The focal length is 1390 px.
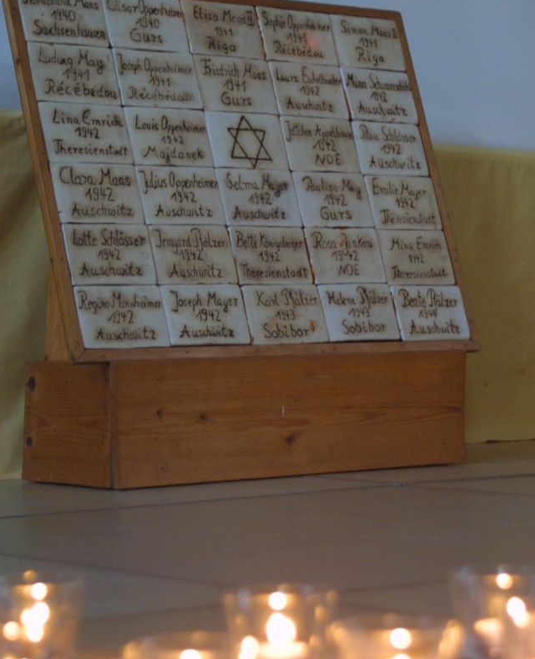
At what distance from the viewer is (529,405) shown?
132 inches

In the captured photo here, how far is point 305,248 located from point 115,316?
1.46 feet

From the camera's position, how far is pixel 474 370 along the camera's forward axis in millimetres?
3240

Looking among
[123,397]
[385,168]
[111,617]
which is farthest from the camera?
[385,168]

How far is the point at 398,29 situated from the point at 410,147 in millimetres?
280

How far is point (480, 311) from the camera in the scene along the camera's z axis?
3.27m

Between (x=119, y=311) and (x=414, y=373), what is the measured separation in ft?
2.05

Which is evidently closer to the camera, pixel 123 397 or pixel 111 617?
pixel 111 617

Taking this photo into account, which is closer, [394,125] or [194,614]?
[194,614]

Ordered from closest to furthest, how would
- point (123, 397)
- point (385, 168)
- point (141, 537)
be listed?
point (141, 537), point (123, 397), point (385, 168)

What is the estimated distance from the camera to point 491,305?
3.29 metres

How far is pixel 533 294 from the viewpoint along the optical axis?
132 inches

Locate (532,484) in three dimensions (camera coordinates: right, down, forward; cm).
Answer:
(46, 27, 238)

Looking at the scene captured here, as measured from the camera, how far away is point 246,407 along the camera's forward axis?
2.46 meters

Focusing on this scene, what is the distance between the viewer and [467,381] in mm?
3211

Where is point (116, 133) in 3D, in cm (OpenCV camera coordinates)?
(-27, -35, 251)

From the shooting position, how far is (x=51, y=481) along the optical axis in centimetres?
249

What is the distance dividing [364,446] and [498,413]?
0.77 metres

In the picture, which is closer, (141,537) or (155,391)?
(141,537)

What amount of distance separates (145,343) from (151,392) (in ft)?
0.28

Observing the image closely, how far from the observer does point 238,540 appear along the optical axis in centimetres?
178

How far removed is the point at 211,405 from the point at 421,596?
42.3 inches

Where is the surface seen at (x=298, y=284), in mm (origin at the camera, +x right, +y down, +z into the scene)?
(58, -85, 2603)
